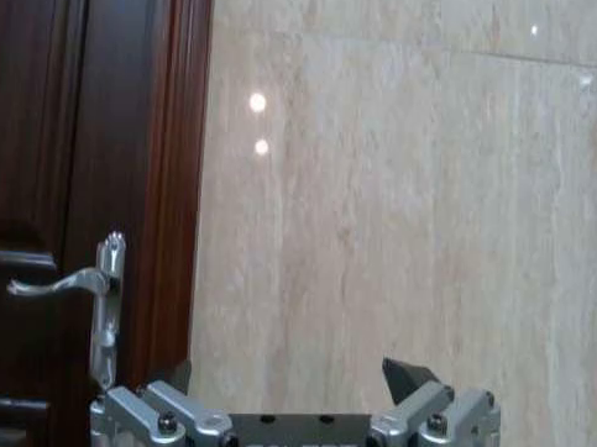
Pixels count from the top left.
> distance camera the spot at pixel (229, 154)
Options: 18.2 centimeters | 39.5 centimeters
39.5 centimeters
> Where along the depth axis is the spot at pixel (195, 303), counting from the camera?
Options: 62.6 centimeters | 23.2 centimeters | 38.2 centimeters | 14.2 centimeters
38.2 centimeters
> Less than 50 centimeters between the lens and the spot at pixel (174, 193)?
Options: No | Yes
Yes
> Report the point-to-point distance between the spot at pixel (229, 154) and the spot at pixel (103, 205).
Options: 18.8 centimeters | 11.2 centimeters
18.8 centimeters
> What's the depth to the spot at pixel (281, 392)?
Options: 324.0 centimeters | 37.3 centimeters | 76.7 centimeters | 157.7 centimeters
37.3 centimeters
